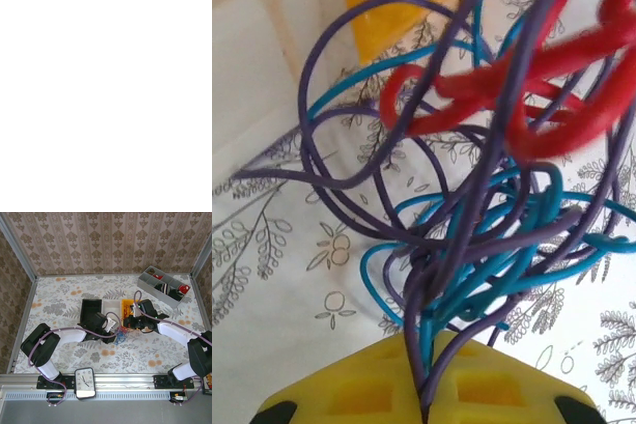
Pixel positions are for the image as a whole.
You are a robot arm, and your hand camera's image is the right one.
I'd like the distance from the camera to the point at 361,307. Its depth is about 11.8 cm.
Along the optical axis, what's the offset from the point at 497,397 to the point at 232,358? Roughly 2.8 cm.
Estimate the camera's range to the point at 372,358. Maybe 7.8 cm.
How far away does the point at 581,178 sit from the point where this was shot? About 16.3 cm from the camera.
Along the viewing direction, how far away is the point at 313,305? Estimated at 11.2 cm.
Report the depth value at the point at 465,132. Looks like 13.7 cm.
How far off is the point at 361,307 from the point at 465,132? Roughly 6.6 cm.
